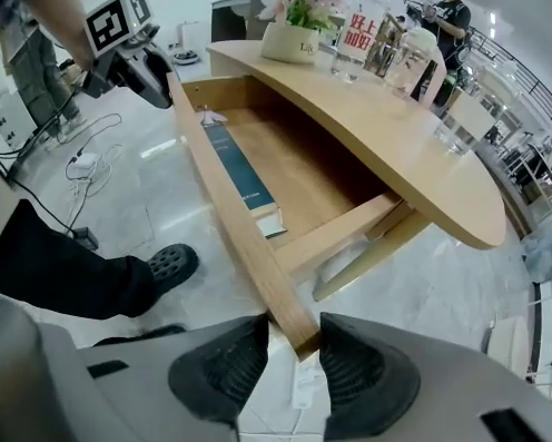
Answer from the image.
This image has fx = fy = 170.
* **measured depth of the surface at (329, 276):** 523 mm.
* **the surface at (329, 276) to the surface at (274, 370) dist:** 330 mm.
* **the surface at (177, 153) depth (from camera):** 760 mm.
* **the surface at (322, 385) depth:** 325 mm.
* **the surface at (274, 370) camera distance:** 354 mm.
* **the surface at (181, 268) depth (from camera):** 434 mm.
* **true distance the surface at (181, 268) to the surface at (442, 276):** 1045 mm.
